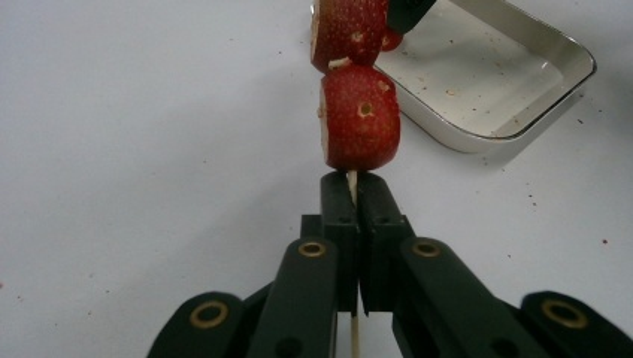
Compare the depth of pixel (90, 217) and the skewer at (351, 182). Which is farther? Pixel (90, 217) sits farther back.
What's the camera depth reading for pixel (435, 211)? Approximately 14.9 cm.
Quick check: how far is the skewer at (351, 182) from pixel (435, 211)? Straight line: 7.5 cm.
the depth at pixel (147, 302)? The depth is 11.2 cm.
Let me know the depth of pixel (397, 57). Its depth is about 21.0 cm.
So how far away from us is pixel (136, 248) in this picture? 12.2 cm, roughly.
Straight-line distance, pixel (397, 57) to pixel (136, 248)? 18.3 cm
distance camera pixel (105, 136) Its depth is about 14.9 cm.
